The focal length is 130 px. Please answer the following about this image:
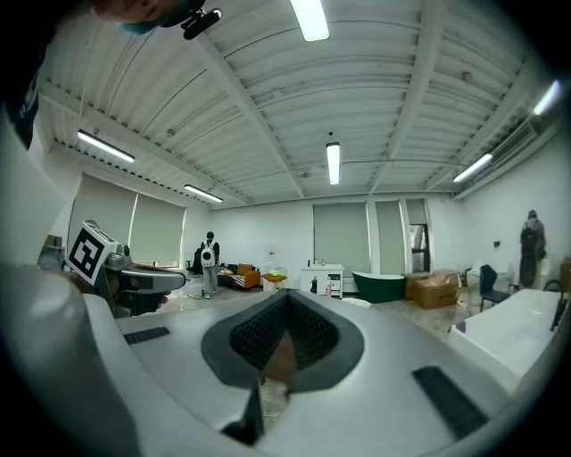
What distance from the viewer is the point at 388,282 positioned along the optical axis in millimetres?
2368

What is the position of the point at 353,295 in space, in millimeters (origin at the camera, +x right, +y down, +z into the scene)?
(1705, 1781, 3020)

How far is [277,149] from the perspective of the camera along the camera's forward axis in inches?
75.90

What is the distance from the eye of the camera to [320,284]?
296.5 centimetres

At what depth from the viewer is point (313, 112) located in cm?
140.4

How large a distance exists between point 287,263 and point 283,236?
2.713ft

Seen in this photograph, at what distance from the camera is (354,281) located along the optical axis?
9.315 ft

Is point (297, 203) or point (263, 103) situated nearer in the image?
point (263, 103)

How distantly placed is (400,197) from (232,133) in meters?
4.313

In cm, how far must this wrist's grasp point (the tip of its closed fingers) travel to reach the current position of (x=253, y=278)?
397.5

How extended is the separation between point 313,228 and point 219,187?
282.2cm

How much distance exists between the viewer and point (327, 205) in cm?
385.7

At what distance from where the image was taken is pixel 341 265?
10.968 ft

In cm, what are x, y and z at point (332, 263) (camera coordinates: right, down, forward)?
(124.6, 103.2, 353.0)

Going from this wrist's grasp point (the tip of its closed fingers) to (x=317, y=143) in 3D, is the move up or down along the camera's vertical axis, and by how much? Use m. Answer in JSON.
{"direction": "up", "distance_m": 1.395}

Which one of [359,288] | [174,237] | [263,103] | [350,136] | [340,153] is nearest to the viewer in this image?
[263,103]

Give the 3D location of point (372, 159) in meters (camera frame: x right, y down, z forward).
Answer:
(1.648, -1.290, 2.193)

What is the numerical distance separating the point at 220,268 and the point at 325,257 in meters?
3.478

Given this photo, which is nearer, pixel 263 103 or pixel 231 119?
pixel 263 103

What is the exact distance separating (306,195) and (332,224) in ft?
3.595

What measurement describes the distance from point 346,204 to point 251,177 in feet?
8.896

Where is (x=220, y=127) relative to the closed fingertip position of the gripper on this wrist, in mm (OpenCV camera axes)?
(-944, -1478, 1464)

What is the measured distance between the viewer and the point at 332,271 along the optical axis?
294.2 centimetres

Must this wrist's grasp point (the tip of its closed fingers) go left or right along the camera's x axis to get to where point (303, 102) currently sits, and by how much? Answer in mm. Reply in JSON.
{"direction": "right", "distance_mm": 206}

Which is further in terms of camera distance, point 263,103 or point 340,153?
point 340,153

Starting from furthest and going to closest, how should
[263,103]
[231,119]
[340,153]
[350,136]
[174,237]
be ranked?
1. [174,237]
2. [340,153]
3. [350,136]
4. [231,119]
5. [263,103]

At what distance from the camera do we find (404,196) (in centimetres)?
308.5
